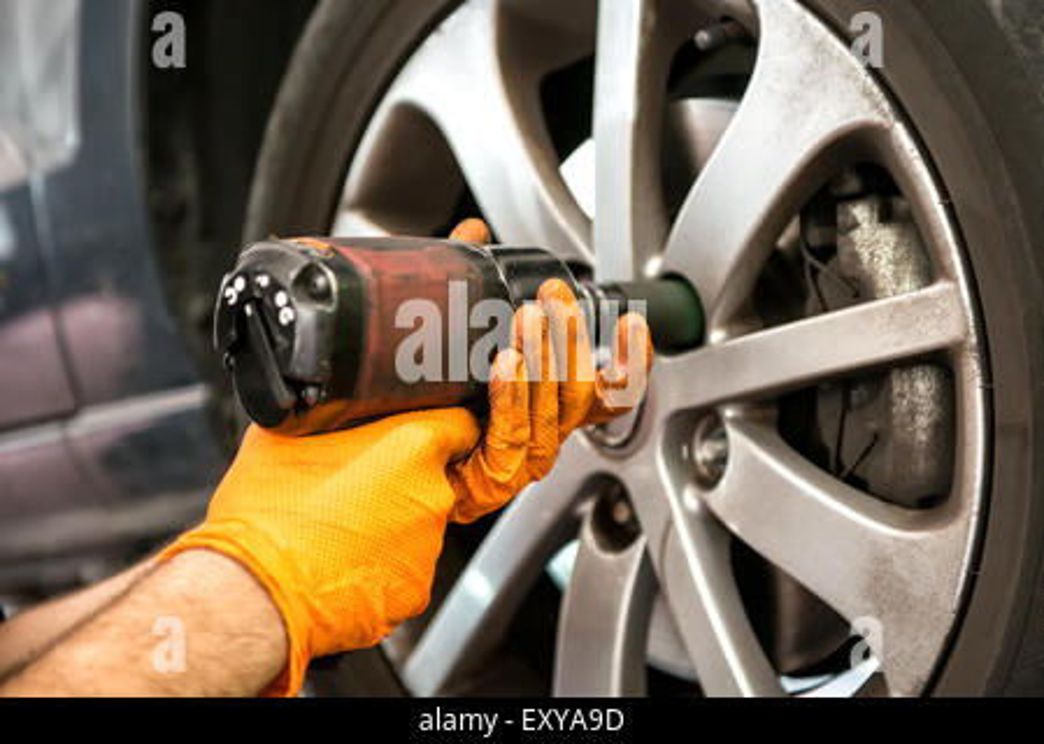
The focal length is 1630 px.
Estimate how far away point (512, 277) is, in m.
0.638
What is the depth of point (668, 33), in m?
0.734
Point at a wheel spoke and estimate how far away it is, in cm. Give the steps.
Position in the image: (814, 349)
Endpoints: (656, 389), (963, 312)
Apparent size = √((963 − 656)² + (389 − 312)²) = 317 px
Actual size ≈ 12.9 cm
Depth = focal length × actual size ÷ apparent size = 1630 × 12.9 ÷ 317 = 66.3 cm
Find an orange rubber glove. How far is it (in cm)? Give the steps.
Position in the image: (408, 484)
Endpoints: (263, 582), (640, 322)
Apparent size = √((640 − 263)² + (582 − 322)²) = 458 px
Actual size ≈ 17.5 cm
Depth = focal length × actual size ÷ apparent size = 1630 × 17.5 ÷ 458 = 62.3 cm
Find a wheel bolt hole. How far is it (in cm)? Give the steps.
Position in the image: (615, 519)
Endpoints: (615, 484), (617, 549)
Apparent size = √((617 − 615)² + (549 − 484)²) = 65 px
Actual size ≈ 3.2 cm
Depth = focal length × actual size ÷ apparent size = 1630 × 3.2 ÷ 65 = 80.2 cm
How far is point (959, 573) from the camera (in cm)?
62.6
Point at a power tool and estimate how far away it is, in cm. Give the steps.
Position in the image: (373, 317)
Endpoints: (215, 340), (694, 294)
Apparent size = √((694 − 215)² + (340 − 294)²) = 481 px
Actual size ≈ 17.7 cm
Depth = focal length × actual size ÷ apparent size = 1630 × 17.7 ÷ 481 = 60.0 cm
